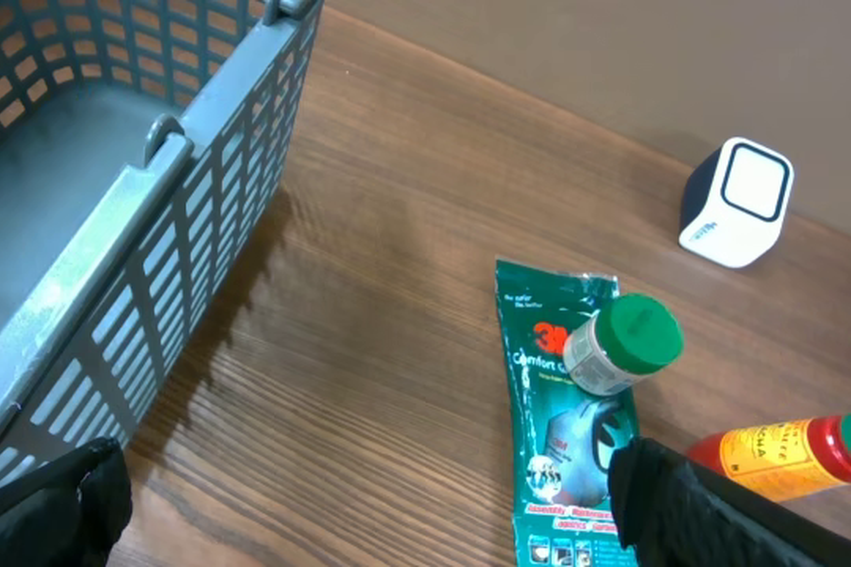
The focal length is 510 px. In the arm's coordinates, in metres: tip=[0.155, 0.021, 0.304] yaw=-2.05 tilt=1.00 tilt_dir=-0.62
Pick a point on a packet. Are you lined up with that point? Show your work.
Packet: pixel (572, 424)
Spot straight below the gripper: (278, 549)
Gap right in the image ≈ 0.244 m
Gap up in the image ≈ 0.102 m
Image right, in the arm's axes = (cos(yaw), sin(yaw)) = (cos(-2.05), sin(-2.05)) = (-0.461, -0.887)
Image up, in the arm's axes = (-sin(yaw), cos(yaw)) = (0.887, -0.461)
Move = gap right · image right + gap up · image up = 0.244 · (-0.461, -0.887) + 0.102 · (0.887, -0.461) = (-0.022, -0.263) m
Target = tip + move = (0.155, 0.021) + (-0.022, -0.263) = (0.133, -0.242) m
Distance to move = √((-0.022)² + (-0.263)²) = 0.264 m
Lined up (within 0.02 m)? 0.264 ≥ 0.02, so no
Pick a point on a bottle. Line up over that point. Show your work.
Bottle: pixel (790, 459)
Spot straight below the gripper: (278, 549)
Gap right in the image ≈ 0.348 m
Gap up in the image ≈ 0.058 m
Image right, in the arm's axes = (cos(yaw), sin(yaw)) = (cos(-2.05), sin(-2.05)) = (-0.461, -0.887)
Image up, in the arm's axes = (-sin(yaw), cos(yaw)) = (0.887, -0.461)
Move = gap right · image right + gap up · image up = 0.348 · (-0.461, -0.887) + 0.058 · (0.887, -0.461) = (-0.109, -0.335) m
Target = tip + move = (0.155, 0.021) + (-0.109, -0.335) = (0.046, -0.314) m
Distance to move = √((-0.109)² + (-0.335)²) = 0.352 m
Lined up before the move (within 0.02 m)? 0.352 ≥ 0.02, so no
